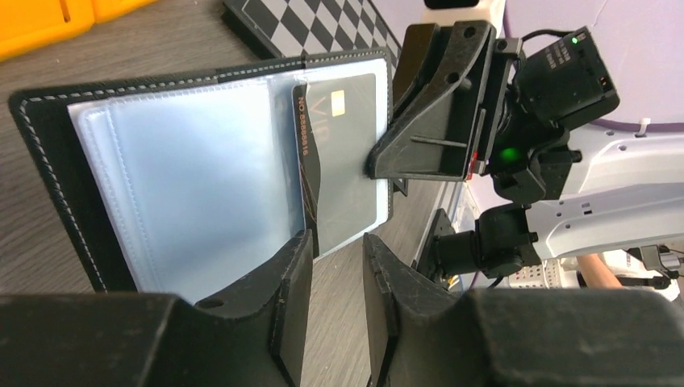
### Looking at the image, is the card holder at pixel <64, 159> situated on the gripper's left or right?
left

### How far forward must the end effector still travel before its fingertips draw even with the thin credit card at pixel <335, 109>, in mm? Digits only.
48

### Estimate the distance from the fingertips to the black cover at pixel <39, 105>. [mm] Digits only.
104

